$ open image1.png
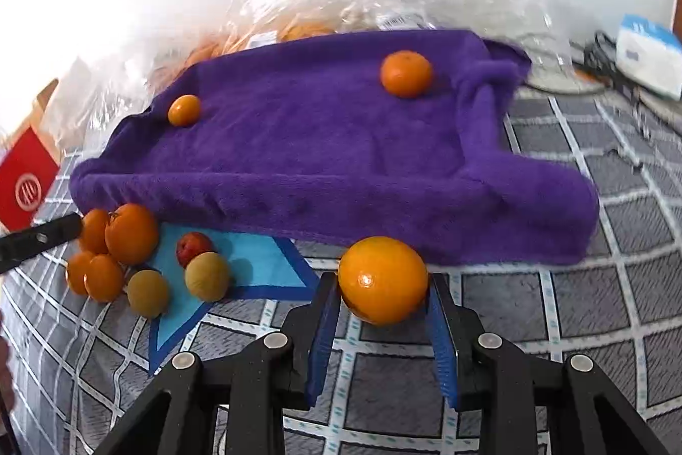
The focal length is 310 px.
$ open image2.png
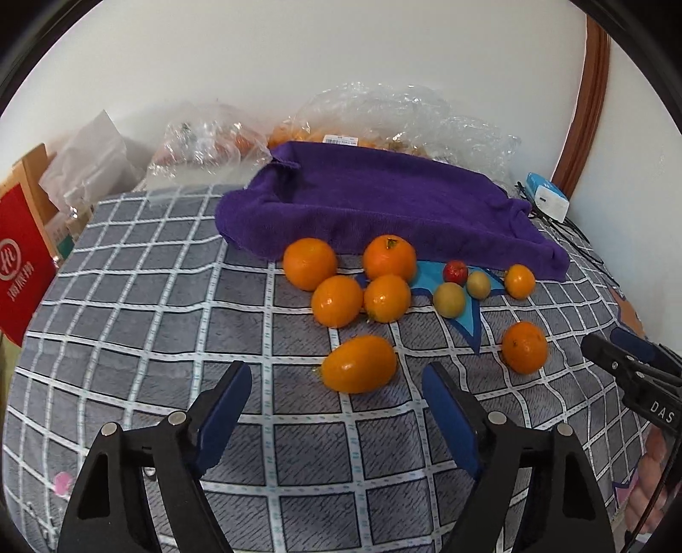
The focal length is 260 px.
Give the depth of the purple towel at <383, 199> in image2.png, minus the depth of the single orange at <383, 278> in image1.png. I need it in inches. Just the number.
8
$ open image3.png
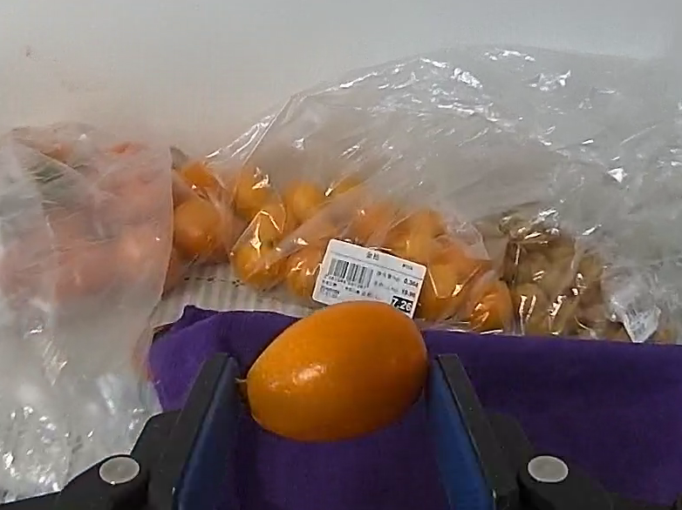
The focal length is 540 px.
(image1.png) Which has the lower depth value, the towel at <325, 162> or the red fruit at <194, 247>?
red fruit
